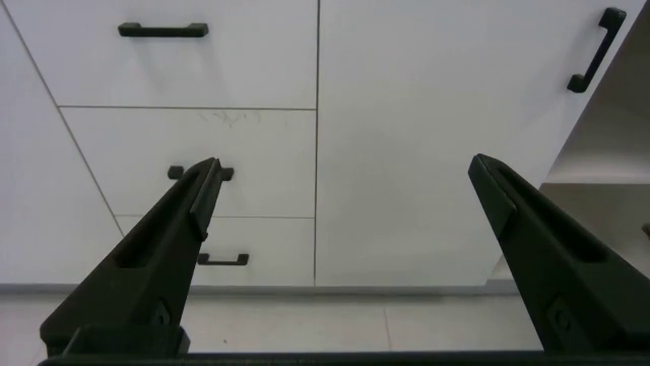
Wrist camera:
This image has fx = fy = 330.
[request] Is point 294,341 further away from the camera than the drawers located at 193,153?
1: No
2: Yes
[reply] 2
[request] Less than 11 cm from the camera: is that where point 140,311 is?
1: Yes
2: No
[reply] 1
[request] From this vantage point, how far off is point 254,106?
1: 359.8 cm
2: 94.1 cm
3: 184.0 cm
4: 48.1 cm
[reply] 4
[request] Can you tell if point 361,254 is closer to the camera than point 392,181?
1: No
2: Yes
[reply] 1
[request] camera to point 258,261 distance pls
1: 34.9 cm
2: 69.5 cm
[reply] 2
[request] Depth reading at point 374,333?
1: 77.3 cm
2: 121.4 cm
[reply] 1
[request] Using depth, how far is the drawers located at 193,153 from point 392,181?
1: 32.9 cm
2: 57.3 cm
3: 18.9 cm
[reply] 1
